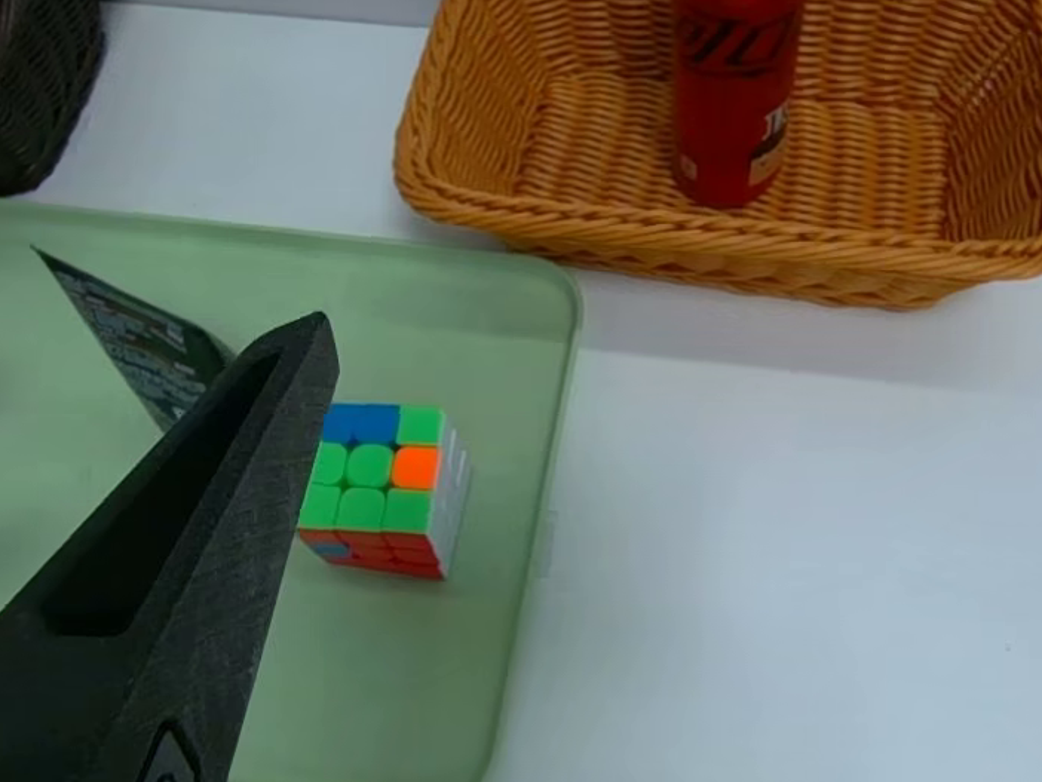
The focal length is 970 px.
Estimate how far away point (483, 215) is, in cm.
41.1
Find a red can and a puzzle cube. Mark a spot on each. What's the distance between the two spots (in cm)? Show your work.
Red can: at (741, 46), depth: about 40.4 cm
Puzzle cube: at (382, 491), depth: about 38.1 cm
Offset in the image plane: about 23.5 cm
Depth offset = 40.4 - 38.1 = 2.3 cm
Straight-line distance = sqrt(offset in the image plane^2 + depth offset^2) = sqrt(23.5^2 + 2.3^2) = 23.6 cm
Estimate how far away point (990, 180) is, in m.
0.47
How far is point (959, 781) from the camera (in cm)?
37.9
